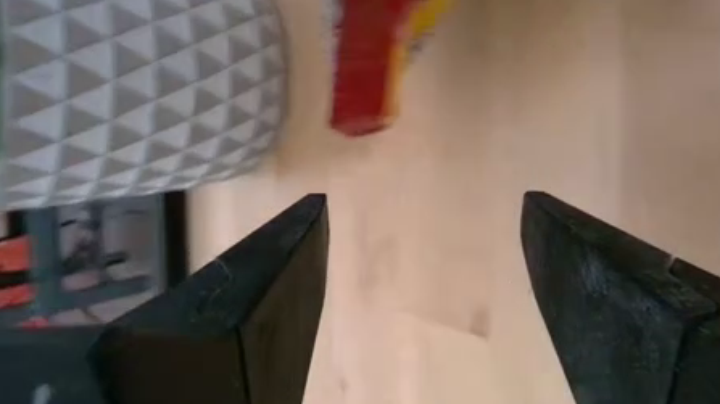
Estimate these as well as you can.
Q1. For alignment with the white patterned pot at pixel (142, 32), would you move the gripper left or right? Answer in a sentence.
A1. It's left for the white patterned pot.

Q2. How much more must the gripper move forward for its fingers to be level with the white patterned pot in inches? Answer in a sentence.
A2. That'd be 4.8 inches.

